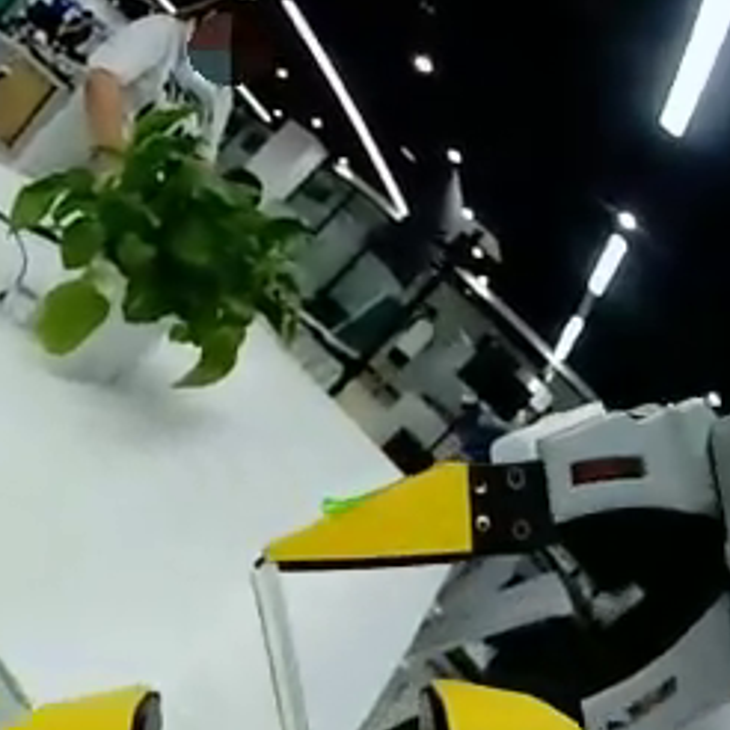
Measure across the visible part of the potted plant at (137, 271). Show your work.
Physical span ≈ 28.6 cm
Opposite edges: (41, 344), (248, 189)
Span in pixels = √((248 - 41)² + (344 - 189)²) = 259 px
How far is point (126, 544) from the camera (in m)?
0.52
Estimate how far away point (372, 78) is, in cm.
466.5
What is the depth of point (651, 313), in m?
4.37
